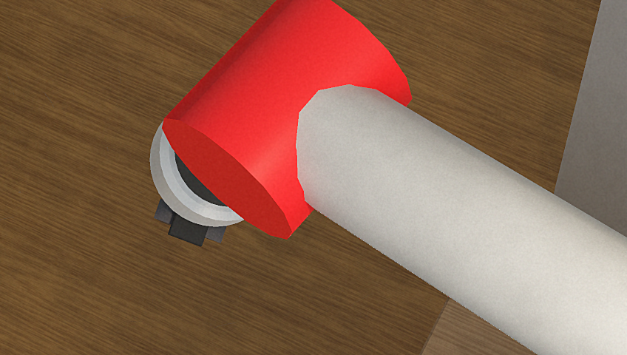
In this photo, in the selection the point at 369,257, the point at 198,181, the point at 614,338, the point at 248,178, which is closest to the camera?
the point at 614,338

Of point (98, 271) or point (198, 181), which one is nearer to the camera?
point (198, 181)

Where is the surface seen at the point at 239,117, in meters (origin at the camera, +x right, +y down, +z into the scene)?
(-0.034, -0.027, 0.828)

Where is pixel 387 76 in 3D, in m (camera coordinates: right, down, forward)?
(0.035, -0.048, 0.851)

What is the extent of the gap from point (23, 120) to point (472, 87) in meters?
0.564

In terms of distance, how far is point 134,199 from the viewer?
7.244 feet

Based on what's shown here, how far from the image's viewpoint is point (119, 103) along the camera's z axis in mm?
2258

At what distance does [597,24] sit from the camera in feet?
5.200

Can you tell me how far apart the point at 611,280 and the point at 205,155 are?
0.698ft

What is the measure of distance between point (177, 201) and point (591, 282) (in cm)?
31.9

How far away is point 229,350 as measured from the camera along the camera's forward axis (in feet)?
6.991

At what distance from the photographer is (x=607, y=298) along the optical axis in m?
0.741

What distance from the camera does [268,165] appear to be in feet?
2.708

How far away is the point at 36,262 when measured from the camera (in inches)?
85.84

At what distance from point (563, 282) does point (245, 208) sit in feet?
0.625

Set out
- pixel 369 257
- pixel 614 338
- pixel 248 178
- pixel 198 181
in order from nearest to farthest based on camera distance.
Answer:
pixel 614 338
pixel 248 178
pixel 198 181
pixel 369 257

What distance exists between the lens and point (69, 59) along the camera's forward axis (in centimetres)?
228.4

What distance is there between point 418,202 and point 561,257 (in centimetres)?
7.2

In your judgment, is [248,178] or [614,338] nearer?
[614,338]

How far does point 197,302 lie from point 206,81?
51.94 inches

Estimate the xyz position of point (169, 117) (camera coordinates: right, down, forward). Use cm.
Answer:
(-6.8, -2.8, 84.9)

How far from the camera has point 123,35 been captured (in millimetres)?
2294
